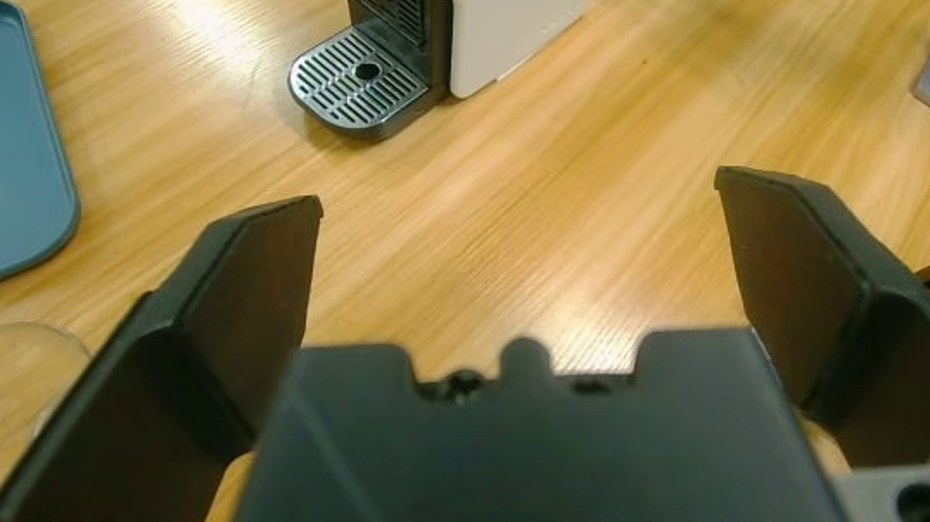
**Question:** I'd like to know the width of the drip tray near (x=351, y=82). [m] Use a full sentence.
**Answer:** The drip tray near (x=351, y=82) is approximately 0.09 m in width.

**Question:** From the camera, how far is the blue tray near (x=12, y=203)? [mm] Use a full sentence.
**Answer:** The blue tray near (x=12, y=203) sits 313 mm from the camera.

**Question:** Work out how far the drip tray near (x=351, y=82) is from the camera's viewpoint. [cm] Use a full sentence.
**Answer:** In camera coordinates, the drip tray near (x=351, y=82) has a depth of 37 cm.

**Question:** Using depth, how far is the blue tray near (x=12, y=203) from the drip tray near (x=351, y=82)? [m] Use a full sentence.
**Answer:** distance from the blue tray near (x=12, y=203) to the drip tray near (x=351, y=82) is roughly 0.22 m

